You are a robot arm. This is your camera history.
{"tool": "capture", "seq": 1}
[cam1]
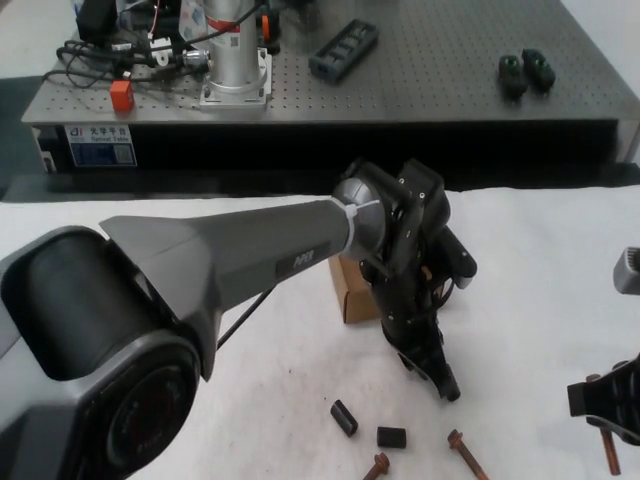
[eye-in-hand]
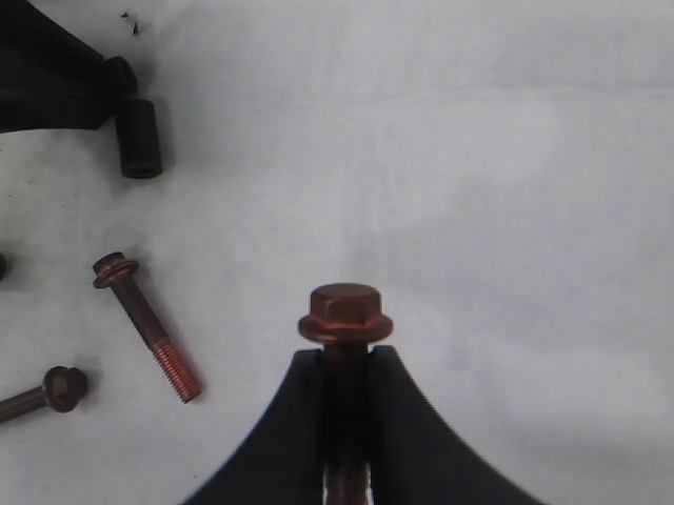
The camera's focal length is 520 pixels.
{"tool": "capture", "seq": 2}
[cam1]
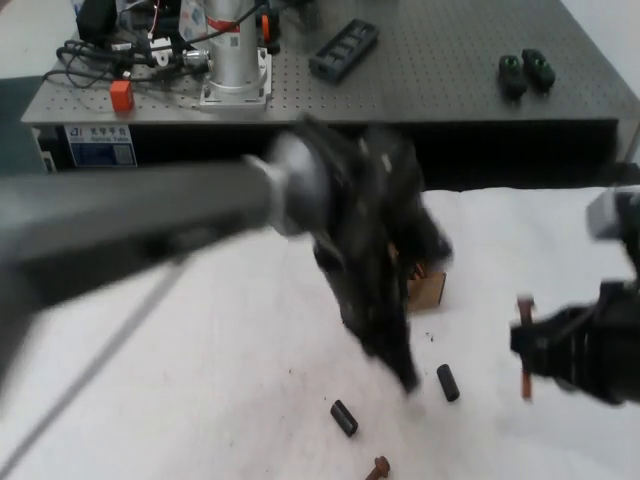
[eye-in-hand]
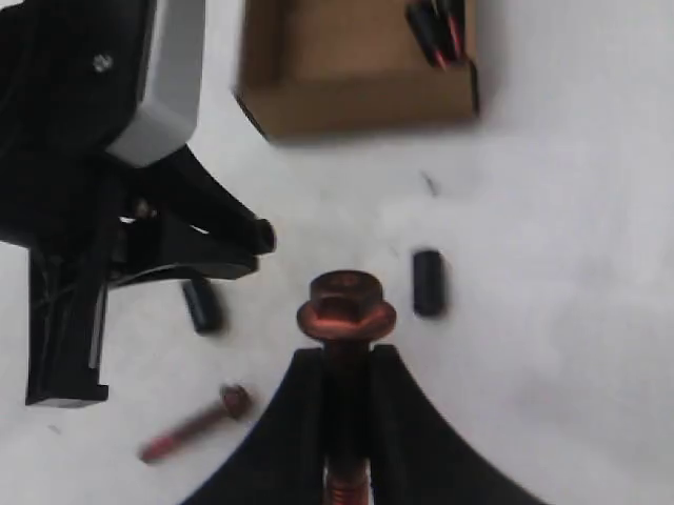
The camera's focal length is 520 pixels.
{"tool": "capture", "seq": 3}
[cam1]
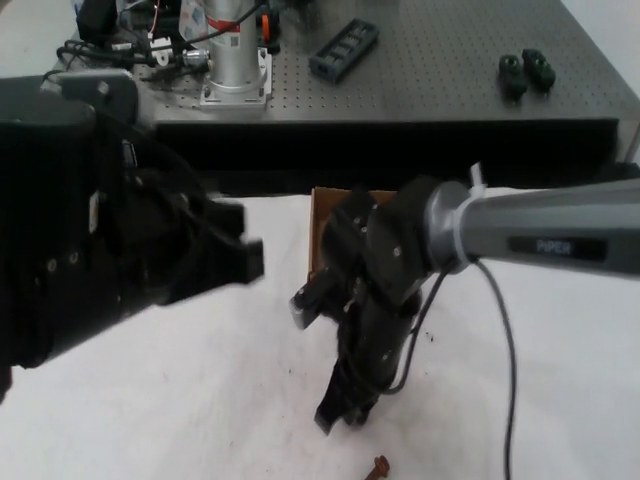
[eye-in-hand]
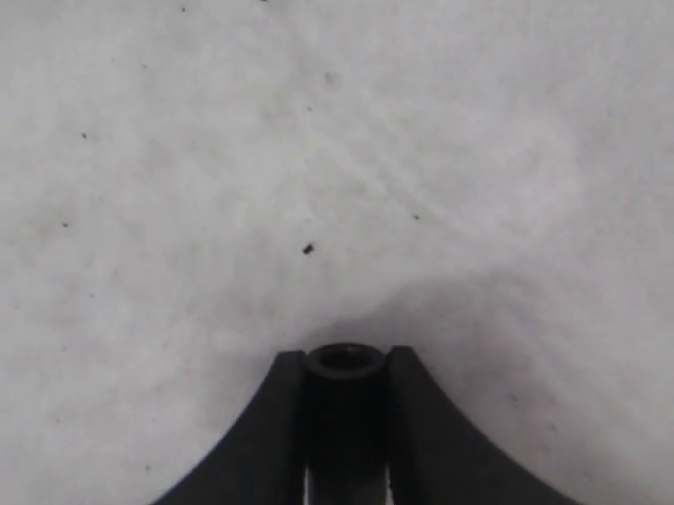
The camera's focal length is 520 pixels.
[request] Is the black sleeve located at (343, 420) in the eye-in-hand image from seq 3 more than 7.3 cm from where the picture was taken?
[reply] Yep.
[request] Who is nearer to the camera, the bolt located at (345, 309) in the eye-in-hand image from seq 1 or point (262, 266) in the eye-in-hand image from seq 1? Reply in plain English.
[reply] The bolt located at (345, 309) in the eye-in-hand image from seq 1 is nearer.
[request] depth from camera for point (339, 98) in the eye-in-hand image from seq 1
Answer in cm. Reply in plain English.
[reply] 23.1 cm or so.
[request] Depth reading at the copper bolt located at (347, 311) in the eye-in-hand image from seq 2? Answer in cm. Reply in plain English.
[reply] 9.6 cm, roughly.
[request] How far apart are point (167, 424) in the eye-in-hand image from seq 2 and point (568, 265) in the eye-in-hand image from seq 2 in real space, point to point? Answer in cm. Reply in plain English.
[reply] About 21.3 cm, straight-line.
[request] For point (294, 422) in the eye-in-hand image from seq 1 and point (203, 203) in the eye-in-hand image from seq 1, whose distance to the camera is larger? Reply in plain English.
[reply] Point (203, 203) in the eye-in-hand image from seq 1 is the more distant one.
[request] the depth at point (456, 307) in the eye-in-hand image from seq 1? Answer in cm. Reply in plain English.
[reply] About 21.5 cm.
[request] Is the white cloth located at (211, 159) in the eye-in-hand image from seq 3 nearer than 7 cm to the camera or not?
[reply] Nope.
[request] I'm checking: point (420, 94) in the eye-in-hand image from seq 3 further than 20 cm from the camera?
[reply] Nope.
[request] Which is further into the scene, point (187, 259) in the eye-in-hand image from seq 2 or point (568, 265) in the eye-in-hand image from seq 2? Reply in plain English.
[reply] Point (568, 265) in the eye-in-hand image from seq 2 is further away.
